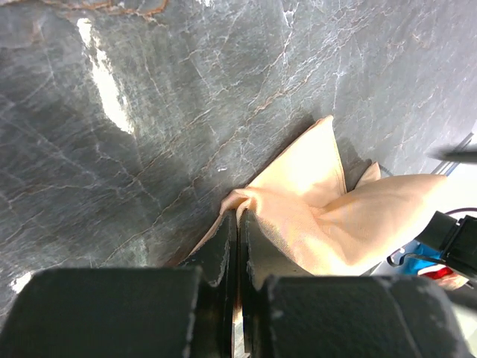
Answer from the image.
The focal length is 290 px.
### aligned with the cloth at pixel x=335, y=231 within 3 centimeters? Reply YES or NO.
NO

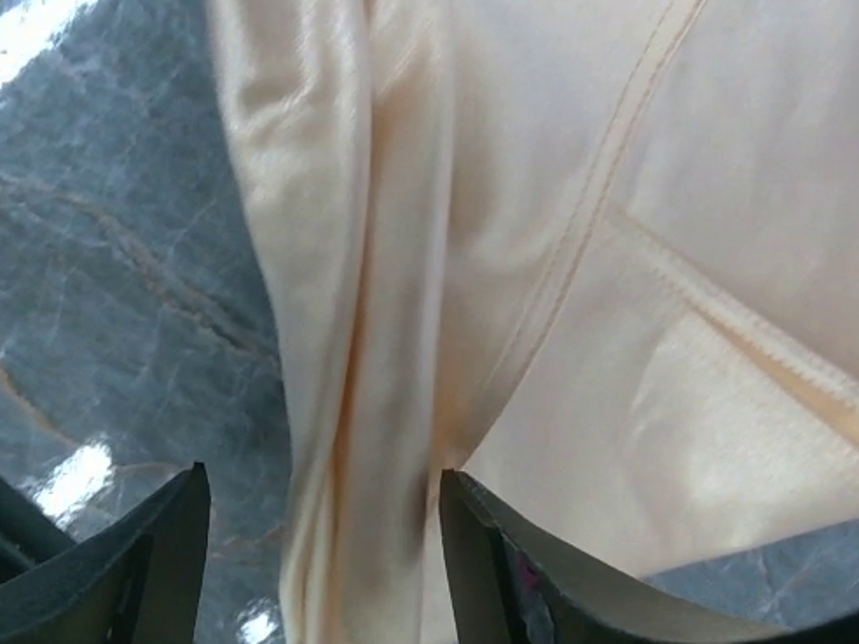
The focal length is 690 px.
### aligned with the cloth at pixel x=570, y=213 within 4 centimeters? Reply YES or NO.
NO

